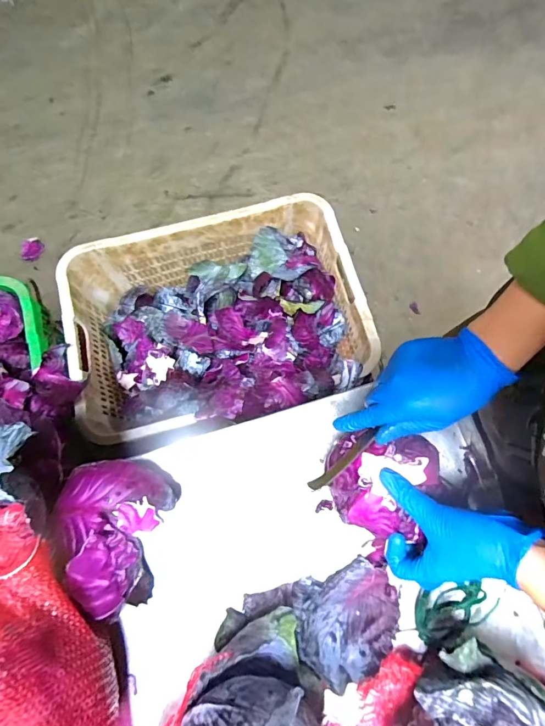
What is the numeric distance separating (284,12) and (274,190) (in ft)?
2.90

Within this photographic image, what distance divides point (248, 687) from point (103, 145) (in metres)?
1.76

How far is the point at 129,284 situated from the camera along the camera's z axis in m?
0.98

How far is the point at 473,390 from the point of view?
37.0cm

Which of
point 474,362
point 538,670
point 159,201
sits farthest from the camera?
point 159,201

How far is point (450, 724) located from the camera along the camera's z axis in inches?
14.51

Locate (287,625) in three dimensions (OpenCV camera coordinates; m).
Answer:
(0.016, 0.269, 0.419)

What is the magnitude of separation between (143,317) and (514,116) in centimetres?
175.8

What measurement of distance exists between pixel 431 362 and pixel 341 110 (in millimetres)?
1510

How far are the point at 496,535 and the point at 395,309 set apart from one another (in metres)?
1.15

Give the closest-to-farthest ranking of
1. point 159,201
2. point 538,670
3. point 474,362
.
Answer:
1. point 474,362
2. point 538,670
3. point 159,201

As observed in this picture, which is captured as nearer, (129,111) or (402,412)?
(402,412)

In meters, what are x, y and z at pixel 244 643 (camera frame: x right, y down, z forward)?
(-0.029, 0.287, 0.416)

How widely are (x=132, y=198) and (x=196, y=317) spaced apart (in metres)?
0.89

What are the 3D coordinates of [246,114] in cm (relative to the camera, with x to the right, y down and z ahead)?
(-10.5, -101.7, 166.9)

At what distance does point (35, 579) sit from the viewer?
0.41 meters

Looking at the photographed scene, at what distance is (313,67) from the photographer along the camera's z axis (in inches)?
66.67

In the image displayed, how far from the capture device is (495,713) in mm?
353

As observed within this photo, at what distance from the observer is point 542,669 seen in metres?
0.46

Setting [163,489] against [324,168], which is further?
[324,168]

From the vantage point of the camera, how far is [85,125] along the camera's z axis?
1591 mm

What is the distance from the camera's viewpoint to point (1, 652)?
13.76 inches

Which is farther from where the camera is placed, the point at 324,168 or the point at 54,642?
the point at 324,168
